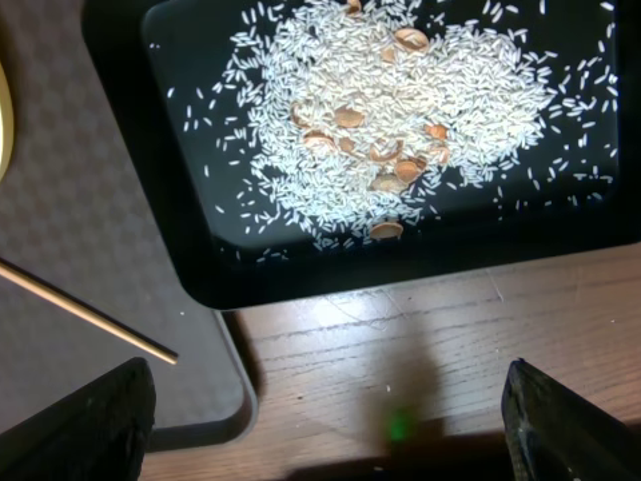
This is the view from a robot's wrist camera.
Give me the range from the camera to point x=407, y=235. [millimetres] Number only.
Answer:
271
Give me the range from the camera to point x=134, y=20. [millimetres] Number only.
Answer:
242
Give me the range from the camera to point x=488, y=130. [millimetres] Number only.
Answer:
241
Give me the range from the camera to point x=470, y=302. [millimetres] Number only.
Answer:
287
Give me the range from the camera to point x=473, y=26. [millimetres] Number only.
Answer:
223
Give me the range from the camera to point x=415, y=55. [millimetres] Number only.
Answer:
231
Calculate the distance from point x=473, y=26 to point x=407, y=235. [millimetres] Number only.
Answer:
122
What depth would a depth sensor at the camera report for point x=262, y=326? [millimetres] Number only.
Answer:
315
